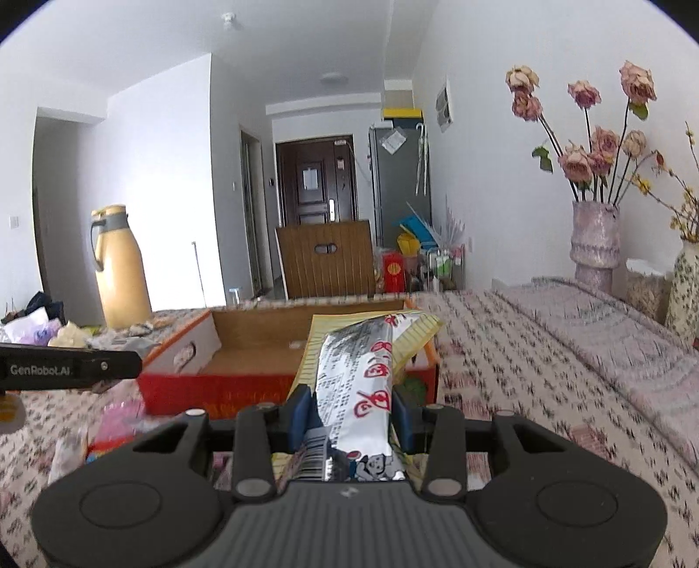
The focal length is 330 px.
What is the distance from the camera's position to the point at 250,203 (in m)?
3.755

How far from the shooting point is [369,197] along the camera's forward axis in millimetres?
4619

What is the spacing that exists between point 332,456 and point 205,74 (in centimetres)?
340.6

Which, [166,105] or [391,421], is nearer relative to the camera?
[391,421]

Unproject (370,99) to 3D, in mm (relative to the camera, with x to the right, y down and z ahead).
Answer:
(281, -3067, 3874)

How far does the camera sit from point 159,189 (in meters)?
2.554

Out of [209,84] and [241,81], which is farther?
[241,81]

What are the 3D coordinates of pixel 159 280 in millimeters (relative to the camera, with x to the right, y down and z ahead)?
(-1906, -354, 2836)

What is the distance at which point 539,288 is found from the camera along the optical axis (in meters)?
0.711

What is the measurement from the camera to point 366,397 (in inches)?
4.52

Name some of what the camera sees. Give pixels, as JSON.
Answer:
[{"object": "long silver-and-yellow snack bag", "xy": [358, 380]}]

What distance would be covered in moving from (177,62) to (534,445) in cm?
361.7

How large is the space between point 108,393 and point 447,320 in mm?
600

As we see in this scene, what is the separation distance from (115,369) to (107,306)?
0.719 m

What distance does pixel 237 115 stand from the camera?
9.891 ft

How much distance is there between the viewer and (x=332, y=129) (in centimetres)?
427.3

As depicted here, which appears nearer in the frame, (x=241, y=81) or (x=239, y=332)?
(x=239, y=332)

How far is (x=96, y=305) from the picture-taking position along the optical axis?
2929 mm
